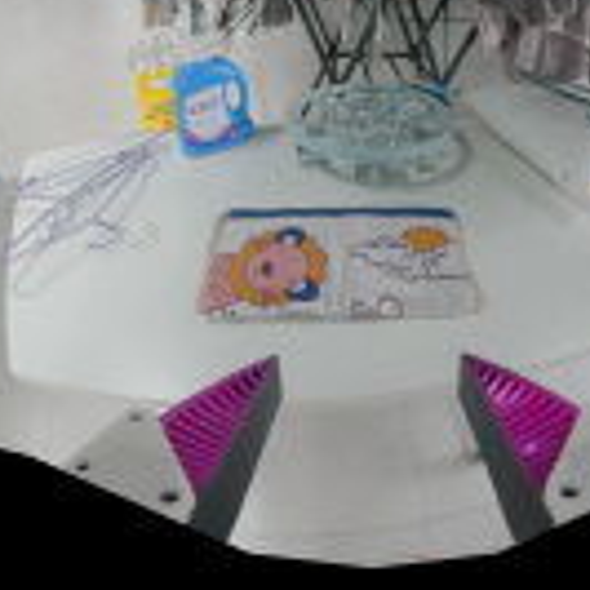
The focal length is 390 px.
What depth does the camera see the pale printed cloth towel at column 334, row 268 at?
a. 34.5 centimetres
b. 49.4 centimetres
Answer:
b
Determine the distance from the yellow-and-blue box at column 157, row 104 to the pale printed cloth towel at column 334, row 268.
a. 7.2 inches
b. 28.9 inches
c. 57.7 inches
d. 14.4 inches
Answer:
c
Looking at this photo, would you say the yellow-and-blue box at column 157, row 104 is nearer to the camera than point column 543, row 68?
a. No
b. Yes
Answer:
a
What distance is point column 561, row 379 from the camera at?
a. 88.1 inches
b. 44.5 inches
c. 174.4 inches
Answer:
b
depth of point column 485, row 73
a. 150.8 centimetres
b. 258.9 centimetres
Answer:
a
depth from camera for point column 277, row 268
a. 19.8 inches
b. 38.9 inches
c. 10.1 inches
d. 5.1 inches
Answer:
a
